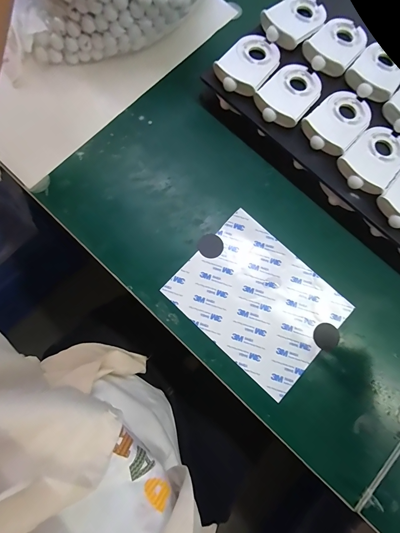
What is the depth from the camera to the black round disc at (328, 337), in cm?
31.4
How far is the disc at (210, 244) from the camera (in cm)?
33.2
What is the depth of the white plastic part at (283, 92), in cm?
33.2
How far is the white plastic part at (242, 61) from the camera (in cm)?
33.0
